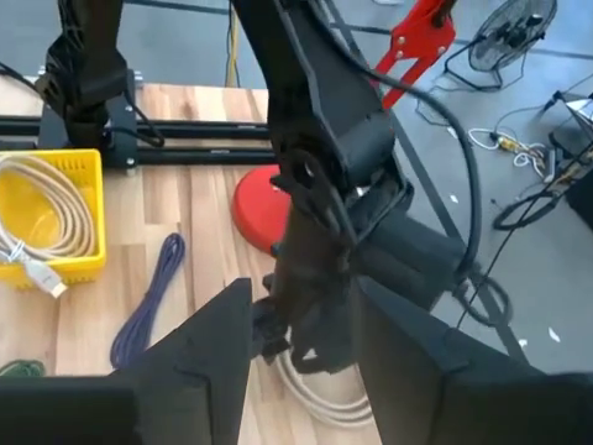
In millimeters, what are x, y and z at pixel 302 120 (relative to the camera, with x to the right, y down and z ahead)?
(3, -61, 243)

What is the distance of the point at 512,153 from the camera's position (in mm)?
2404

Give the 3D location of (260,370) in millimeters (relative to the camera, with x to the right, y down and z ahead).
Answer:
(-41, 164, 442)

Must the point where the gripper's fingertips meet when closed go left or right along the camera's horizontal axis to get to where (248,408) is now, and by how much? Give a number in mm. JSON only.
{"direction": "left", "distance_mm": 53}

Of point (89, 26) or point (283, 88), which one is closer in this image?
point (283, 88)

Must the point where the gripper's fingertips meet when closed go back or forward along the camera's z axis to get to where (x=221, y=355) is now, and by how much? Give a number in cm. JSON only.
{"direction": "back", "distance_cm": 4.6}

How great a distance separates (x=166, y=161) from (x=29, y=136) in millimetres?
189

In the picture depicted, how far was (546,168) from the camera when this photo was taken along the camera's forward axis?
2344mm

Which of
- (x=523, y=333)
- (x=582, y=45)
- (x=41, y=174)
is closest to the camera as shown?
(x=41, y=174)

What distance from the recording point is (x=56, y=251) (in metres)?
0.403

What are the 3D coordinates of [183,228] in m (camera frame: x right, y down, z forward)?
(-0.149, 0.007, 0.517)

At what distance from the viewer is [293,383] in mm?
440

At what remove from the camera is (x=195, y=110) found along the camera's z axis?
0.650 meters

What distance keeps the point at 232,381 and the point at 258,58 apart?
0.734ft

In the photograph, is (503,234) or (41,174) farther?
(503,234)

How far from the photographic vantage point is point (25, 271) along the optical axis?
36.0cm

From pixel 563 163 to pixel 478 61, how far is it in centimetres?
88.0

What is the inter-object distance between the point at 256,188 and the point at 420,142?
1.854 metres

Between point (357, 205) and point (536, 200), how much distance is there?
2044mm

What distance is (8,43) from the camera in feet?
5.860

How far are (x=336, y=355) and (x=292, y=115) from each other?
7.60 inches

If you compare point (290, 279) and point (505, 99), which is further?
point (505, 99)

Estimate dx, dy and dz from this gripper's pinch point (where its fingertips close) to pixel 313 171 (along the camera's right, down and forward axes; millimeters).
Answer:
(7, -51, 141)

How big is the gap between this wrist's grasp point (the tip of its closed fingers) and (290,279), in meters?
0.221

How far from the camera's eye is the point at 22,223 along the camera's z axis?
0.442 meters

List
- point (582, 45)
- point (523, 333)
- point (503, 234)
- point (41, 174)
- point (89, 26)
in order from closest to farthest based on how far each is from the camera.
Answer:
point (89, 26)
point (41, 174)
point (523, 333)
point (503, 234)
point (582, 45)

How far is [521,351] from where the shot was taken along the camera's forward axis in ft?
5.295
